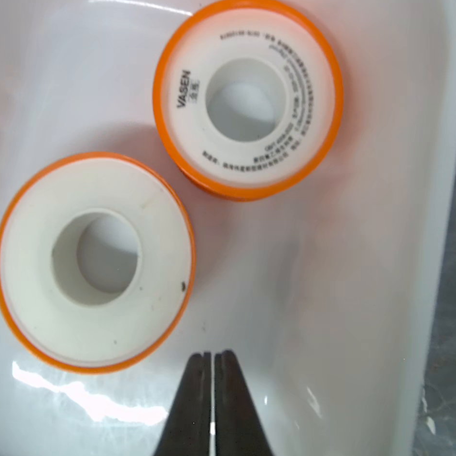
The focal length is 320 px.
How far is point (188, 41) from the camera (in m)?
0.12
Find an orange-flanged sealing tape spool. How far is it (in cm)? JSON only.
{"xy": [249, 86], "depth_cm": 14.2}
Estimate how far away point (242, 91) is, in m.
0.14
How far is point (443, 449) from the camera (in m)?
0.13
